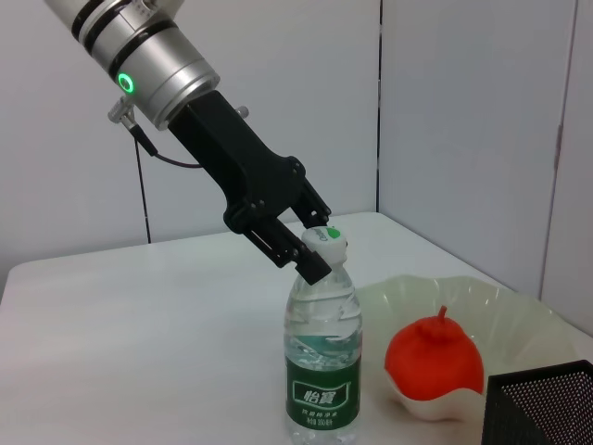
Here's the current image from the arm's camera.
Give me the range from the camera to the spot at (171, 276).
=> About 76.8 centimetres
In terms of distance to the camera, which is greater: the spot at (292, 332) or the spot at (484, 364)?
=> The spot at (484, 364)
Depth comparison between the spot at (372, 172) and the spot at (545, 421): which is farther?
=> The spot at (372, 172)
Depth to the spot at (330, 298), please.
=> About 40.5 centimetres
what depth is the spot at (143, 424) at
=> About 48.4 centimetres
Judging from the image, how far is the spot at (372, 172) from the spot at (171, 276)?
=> About 40.9 centimetres
